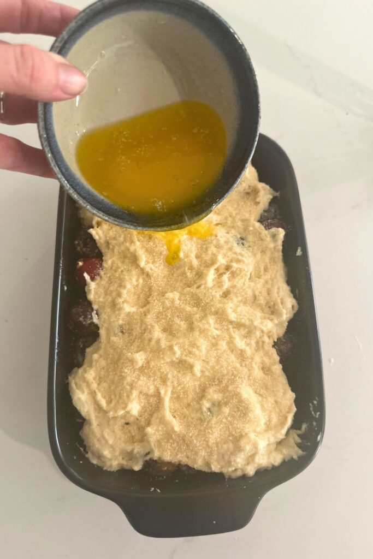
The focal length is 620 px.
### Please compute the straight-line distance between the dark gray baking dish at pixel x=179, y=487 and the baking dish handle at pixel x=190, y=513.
1.8cm

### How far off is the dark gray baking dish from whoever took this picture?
38.4cm

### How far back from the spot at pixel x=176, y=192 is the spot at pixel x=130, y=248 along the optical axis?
6.0cm

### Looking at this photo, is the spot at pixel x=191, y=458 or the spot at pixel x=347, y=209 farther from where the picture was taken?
the spot at pixel x=347, y=209

